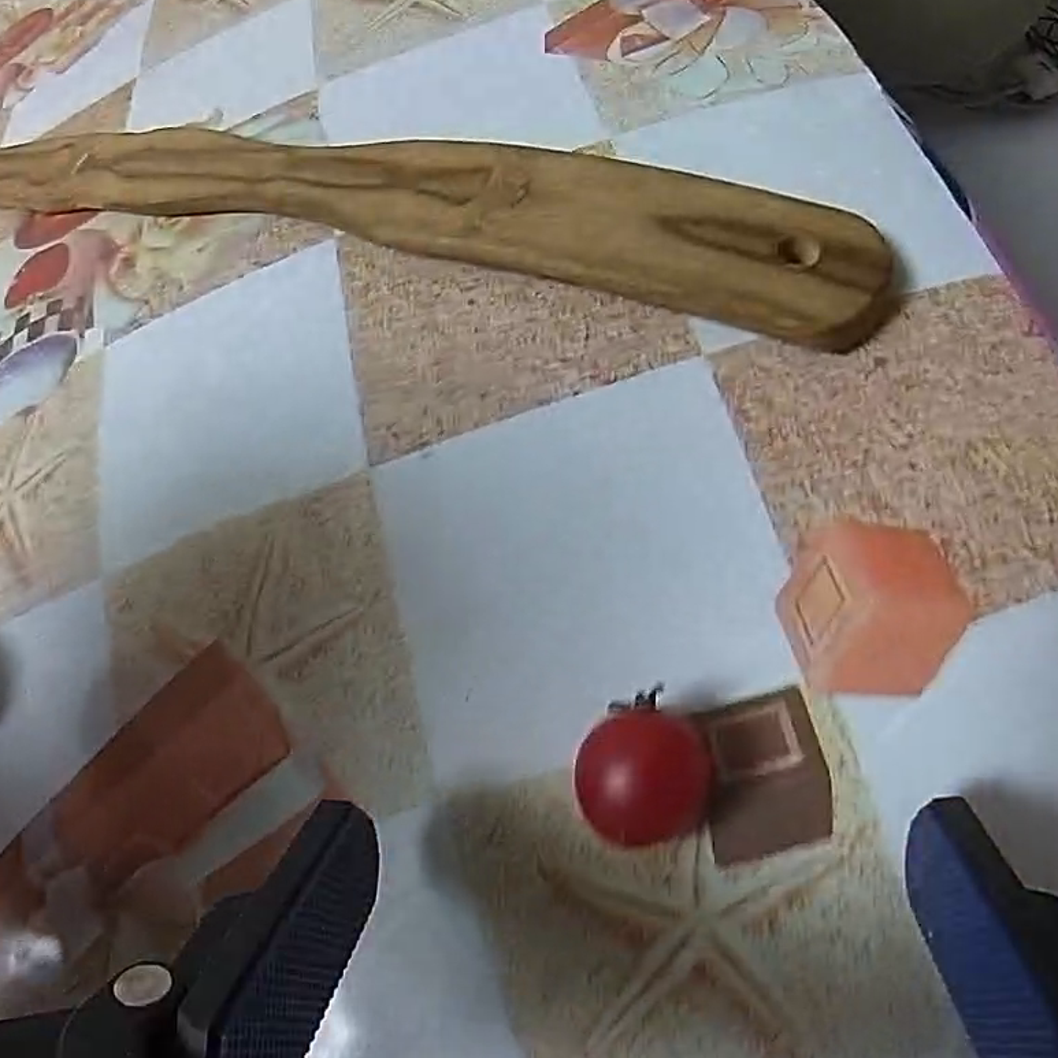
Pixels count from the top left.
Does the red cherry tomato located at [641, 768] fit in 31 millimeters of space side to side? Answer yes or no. yes
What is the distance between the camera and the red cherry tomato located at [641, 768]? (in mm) 116
